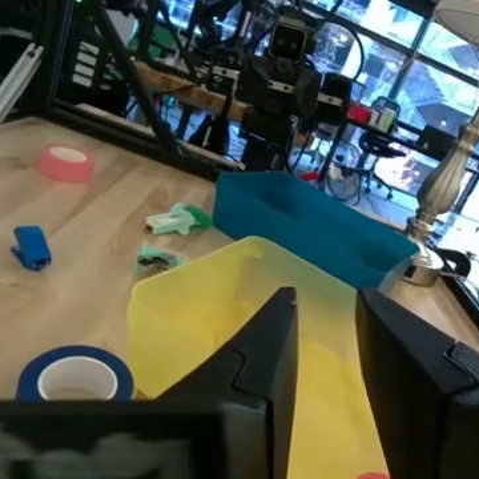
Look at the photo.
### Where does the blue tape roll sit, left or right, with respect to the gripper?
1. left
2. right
1

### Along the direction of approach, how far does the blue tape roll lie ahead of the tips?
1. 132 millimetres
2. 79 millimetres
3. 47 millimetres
1

